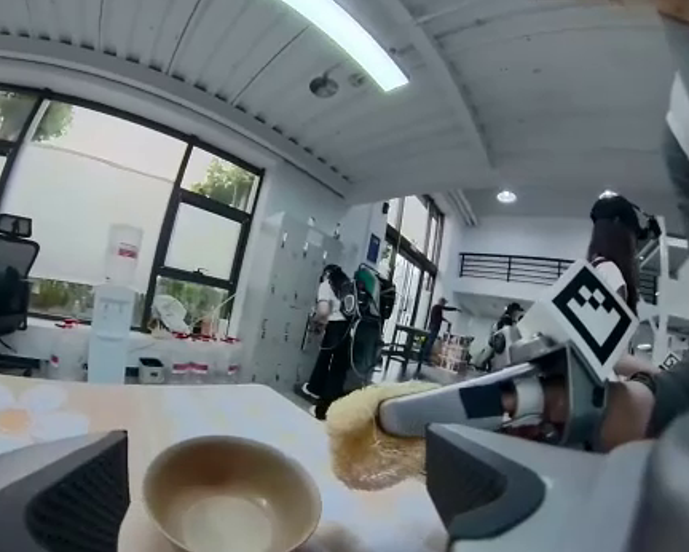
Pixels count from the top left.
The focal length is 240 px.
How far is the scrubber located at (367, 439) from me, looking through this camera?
about 0.146m

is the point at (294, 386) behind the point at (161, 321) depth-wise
yes

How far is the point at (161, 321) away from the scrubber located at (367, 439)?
about 2.468m

